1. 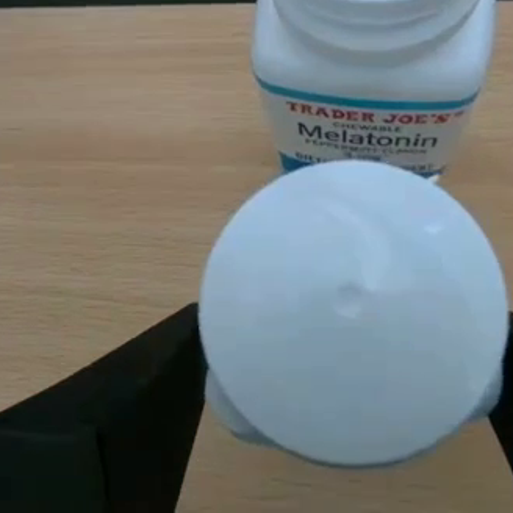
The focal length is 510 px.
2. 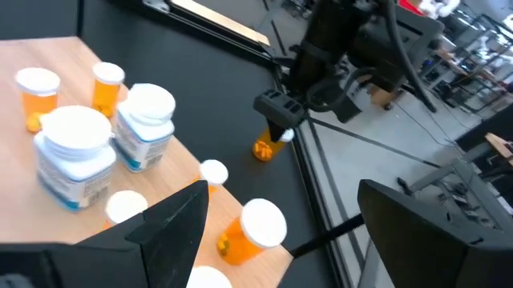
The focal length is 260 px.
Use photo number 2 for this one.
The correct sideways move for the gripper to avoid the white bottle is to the right.
